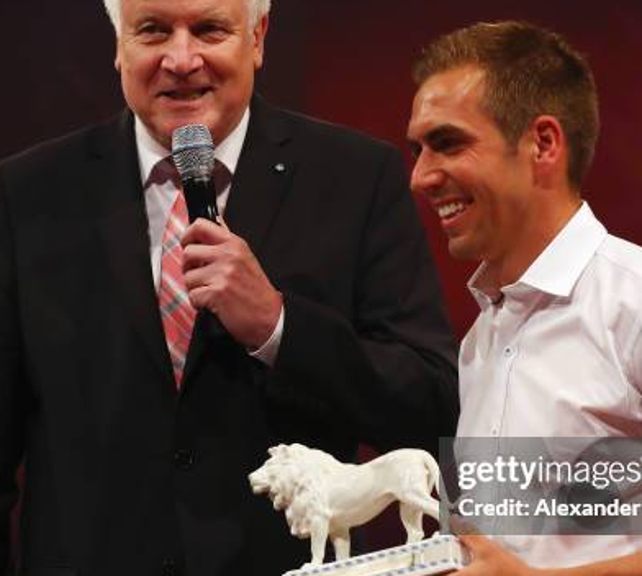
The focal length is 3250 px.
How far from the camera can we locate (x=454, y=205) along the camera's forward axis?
153 inches

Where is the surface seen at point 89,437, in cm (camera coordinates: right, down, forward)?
(-30, 20, 424)

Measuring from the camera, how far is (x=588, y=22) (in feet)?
31.8

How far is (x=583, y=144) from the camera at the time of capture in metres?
4.00

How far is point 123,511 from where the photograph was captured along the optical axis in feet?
13.7

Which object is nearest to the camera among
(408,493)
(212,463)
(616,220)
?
(408,493)

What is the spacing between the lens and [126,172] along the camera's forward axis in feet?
14.8

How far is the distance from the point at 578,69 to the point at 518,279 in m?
0.36

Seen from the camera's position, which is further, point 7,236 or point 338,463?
point 7,236

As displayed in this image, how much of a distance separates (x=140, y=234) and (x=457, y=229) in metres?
0.62

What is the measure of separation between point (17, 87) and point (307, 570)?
627cm

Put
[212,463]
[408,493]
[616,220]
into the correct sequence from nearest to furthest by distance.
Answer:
[408,493], [212,463], [616,220]

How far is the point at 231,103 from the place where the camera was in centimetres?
444

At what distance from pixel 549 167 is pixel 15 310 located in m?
0.87

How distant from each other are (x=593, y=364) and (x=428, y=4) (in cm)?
625

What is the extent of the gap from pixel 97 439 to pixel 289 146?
1.86 ft

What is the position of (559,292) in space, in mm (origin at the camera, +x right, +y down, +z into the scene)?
(269, 5, 3666)

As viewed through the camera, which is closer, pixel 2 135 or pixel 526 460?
pixel 526 460

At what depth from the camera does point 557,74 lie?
3990mm

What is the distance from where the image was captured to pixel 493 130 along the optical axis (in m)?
3.87

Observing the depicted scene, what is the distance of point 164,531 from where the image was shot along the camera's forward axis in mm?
4146

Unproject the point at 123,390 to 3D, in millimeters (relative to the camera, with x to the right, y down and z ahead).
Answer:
(-256, 133, 4227)

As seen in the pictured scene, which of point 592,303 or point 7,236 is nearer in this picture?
point 592,303
